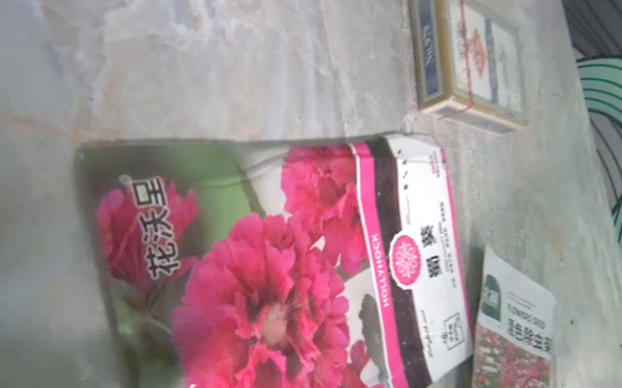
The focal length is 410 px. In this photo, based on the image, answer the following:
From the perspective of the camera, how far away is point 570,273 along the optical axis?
0.32 meters

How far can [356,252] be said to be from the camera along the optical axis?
174mm

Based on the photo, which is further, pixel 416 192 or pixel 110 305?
pixel 416 192

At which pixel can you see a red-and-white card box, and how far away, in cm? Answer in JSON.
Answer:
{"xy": [467, 52], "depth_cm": 22.5}

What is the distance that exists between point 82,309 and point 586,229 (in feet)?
1.28

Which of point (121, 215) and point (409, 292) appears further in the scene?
point (409, 292)

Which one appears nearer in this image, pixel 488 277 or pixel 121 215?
pixel 121 215

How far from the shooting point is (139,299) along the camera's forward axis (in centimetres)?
11.5

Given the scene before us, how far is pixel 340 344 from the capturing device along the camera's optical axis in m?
0.16

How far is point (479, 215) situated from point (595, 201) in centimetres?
20.1

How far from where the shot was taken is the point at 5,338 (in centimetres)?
9.4

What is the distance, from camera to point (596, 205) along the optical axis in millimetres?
378

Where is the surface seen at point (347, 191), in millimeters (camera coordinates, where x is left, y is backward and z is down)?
(-15, -177, 0)

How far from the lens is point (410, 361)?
18.4 cm

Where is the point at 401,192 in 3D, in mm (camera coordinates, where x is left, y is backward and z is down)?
(-43, -200, 0)

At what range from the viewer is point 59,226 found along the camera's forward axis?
0.348 ft

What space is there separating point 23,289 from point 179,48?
3.29 inches

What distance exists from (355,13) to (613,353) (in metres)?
0.36
